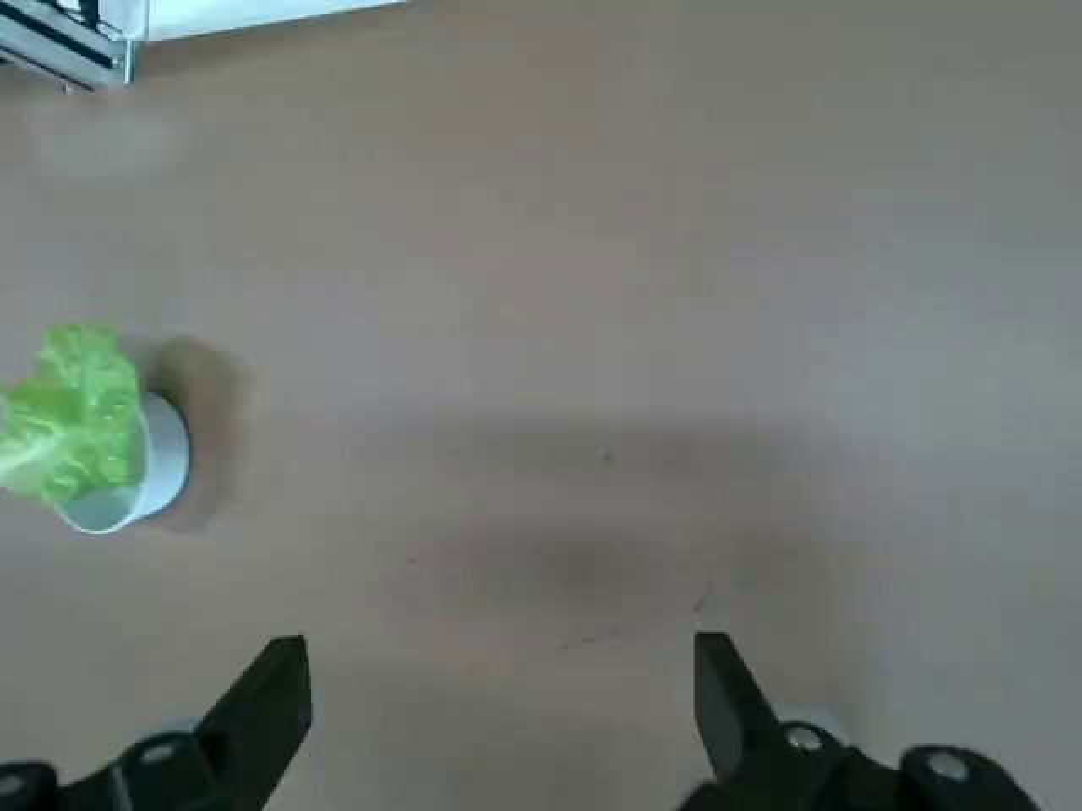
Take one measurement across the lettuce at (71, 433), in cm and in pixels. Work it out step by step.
Actual span ~ 13.4 cm
Edges: (71, 325), (71, 497)
Span in pixels = 497 - 325 = 172 px
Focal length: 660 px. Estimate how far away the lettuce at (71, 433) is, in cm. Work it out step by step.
Depth = focal length * actual span / span in pixels = 660 * 13.4 / 172 = 51.4 cm
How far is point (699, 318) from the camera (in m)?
0.387
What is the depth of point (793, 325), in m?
0.369
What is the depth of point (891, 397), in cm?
35.1
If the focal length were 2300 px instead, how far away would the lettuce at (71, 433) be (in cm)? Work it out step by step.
Depth = focal length * actual span / span in pixels = 2300 * 13.4 / 172 = 179.2 cm
